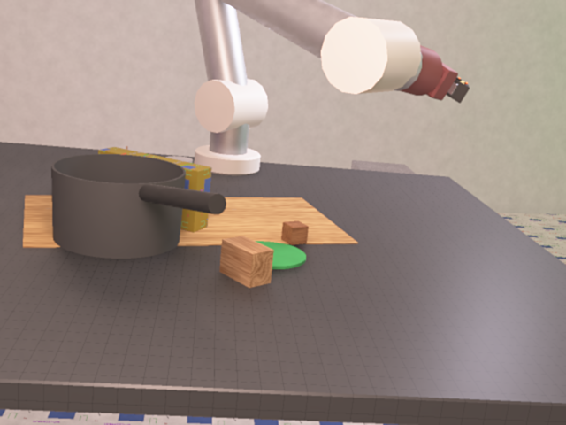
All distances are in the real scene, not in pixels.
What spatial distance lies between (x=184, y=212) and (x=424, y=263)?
340 millimetres

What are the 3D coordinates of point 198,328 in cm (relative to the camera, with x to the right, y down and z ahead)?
(-8.4, 11.6, 71.8)

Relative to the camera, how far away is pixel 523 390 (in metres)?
0.661

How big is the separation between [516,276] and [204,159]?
64.9cm

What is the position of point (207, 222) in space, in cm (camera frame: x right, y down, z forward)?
(-10.9, 1.5, 103.8)

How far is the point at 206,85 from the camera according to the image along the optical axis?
1362 millimetres

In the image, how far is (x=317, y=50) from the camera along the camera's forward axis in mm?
1036

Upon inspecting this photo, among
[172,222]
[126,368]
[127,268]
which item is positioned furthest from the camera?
[172,222]

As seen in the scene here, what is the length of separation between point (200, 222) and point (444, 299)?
1.183 ft

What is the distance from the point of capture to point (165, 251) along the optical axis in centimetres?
92.1

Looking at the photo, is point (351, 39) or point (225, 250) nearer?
point (225, 250)

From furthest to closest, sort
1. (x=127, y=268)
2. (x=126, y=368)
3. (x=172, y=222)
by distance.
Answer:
(x=172, y=222), (x=127, y=268), (x=126, y=368)

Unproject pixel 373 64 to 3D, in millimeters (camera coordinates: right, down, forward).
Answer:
(117, -191, 928)

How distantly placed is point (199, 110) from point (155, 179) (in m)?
0.399

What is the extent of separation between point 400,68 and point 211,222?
0.350 m

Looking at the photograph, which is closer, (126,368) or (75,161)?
(126,368)

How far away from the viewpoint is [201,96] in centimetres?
137.3

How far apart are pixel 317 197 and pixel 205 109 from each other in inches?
11.25

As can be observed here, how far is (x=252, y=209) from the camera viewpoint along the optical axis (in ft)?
3.797

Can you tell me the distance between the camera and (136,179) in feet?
3.349

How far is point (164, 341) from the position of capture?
2.248 ft

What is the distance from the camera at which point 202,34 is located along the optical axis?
137.1 centimetres

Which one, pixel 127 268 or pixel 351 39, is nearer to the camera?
pixel 127 268
